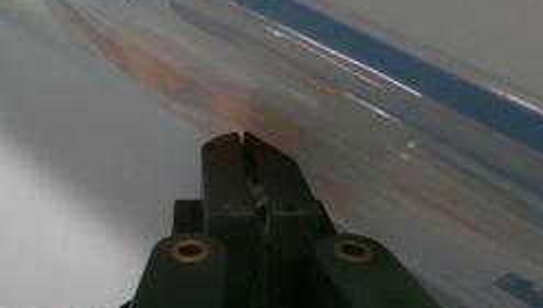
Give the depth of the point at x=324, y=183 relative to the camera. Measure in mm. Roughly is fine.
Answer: Maybe 131 millimetres.
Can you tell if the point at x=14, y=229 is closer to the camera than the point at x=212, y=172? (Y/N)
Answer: N.
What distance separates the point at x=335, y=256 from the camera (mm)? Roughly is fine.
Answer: It's roughly 74 millimetres from the lens.
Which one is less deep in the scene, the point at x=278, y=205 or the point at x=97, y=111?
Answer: The point at x=278, y=205, it seems.
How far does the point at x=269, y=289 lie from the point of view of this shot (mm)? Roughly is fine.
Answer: 80 millimetres.
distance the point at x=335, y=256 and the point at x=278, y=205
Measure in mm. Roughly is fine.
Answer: It comes to 14 millimetres.
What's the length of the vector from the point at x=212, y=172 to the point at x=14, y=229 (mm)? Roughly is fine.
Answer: My estimate is 88 millimetres.
